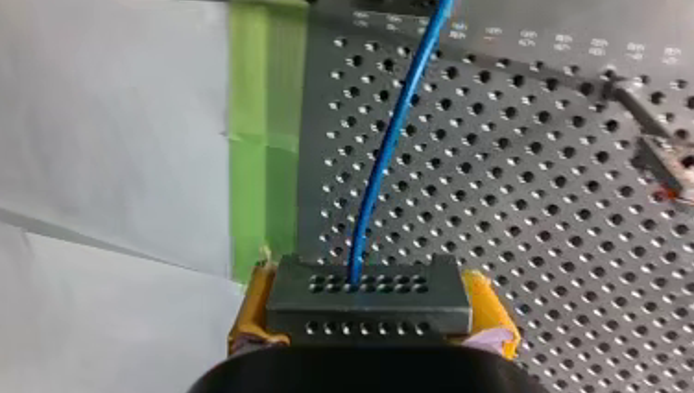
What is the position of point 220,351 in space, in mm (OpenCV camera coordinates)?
(-108, 132, 475)

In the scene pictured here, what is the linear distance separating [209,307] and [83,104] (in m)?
0.18

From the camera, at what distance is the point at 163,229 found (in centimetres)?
43.6

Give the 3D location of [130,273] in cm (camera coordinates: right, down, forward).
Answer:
(-17.9, 6.4, 46.4)

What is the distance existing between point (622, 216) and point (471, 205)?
0.10m

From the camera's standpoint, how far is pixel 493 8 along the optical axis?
322 millimetres

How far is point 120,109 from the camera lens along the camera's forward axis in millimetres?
404

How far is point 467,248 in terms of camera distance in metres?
0.39

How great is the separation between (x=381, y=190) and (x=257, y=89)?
0.11 metres

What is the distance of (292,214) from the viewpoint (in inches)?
15.96

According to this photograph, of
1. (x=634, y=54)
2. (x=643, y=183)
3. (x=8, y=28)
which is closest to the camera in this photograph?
(x=634, y=54)

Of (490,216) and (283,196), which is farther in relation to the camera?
(283,196)

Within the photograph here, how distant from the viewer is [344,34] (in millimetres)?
347

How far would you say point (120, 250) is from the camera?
45.5 cm

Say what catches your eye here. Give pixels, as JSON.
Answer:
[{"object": "grey connector", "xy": [368, 294]}, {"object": "blue cable", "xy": [386, 144]}]

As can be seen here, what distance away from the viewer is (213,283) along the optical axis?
447mm

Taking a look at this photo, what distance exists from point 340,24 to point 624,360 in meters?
0.31
